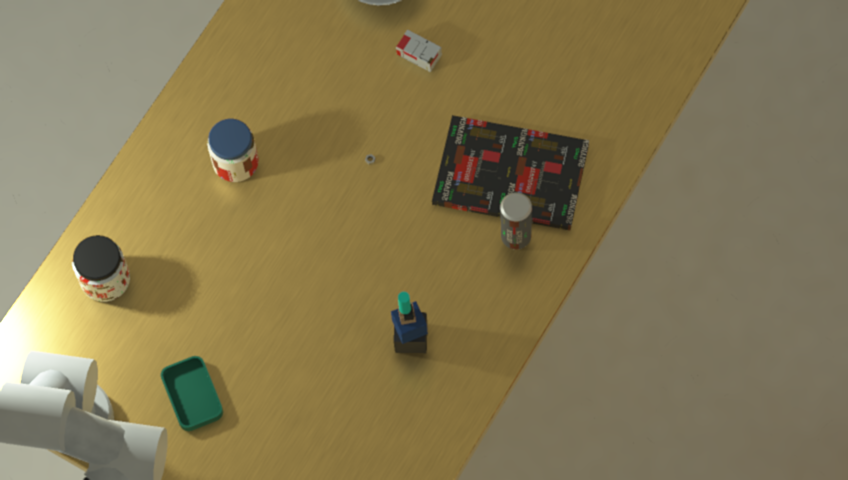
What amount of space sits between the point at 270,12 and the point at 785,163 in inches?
51.86

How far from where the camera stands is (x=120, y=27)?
5.570 m

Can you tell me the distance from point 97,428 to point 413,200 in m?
0.751

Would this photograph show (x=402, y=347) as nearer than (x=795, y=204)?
Yes

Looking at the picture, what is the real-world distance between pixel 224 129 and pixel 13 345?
1.712 ft

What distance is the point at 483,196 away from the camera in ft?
14.608

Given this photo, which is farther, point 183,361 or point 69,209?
point 69,209

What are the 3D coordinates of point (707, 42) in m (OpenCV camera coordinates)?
(0.510, -0.355, 4.572)

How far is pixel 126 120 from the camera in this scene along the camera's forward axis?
5.482 meters

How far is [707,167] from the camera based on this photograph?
5.391 m

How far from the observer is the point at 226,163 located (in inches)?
174.05

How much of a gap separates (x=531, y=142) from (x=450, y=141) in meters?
0.143

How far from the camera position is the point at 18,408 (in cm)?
399.1

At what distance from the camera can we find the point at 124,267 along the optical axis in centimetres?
437.0

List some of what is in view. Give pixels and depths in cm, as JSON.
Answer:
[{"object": "book", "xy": [510, 168], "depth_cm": 447.1}, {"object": "cylinder", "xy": [404, 302], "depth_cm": 419.2}]

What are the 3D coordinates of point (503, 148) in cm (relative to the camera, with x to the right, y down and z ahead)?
(14.0, -16.1, 448.7)

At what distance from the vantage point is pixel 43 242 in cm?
537.9
